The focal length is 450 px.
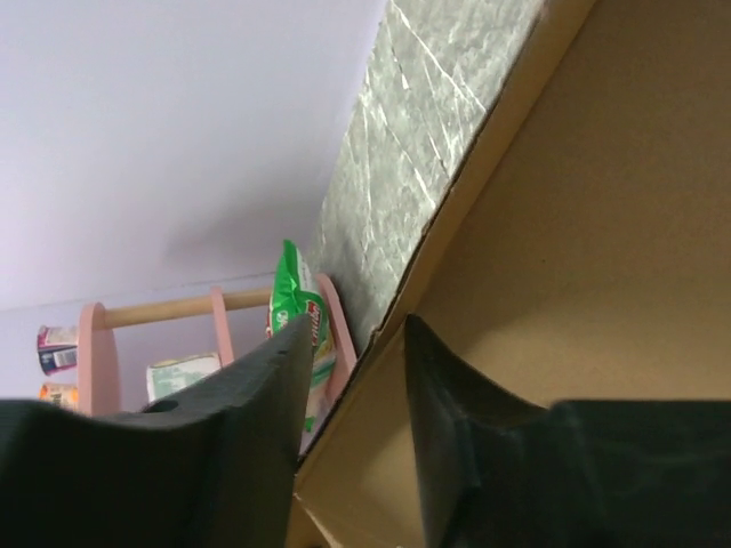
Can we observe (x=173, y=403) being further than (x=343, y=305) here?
No

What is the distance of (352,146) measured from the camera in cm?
59.9

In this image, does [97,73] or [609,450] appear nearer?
[609,450]

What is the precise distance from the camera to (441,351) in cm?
11.0

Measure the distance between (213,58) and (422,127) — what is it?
0.799 ft

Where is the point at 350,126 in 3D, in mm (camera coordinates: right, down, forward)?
(-33, -194, 599)

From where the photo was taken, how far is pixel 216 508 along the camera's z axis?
0.07 metres

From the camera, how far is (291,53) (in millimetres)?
503

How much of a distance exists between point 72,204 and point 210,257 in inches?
9.83

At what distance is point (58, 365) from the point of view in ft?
2.03

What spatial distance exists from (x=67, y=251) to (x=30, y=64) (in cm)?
33.6

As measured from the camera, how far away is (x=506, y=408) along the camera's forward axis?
7.5 cm

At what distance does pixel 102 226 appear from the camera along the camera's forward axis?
65.7 cm

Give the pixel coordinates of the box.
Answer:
(571, 228)

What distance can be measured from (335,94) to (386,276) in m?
0.24

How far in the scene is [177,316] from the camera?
27.07 inches

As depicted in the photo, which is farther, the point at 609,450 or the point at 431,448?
the point at 431,448

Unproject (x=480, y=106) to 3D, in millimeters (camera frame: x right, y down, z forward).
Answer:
(81, -127, 344)
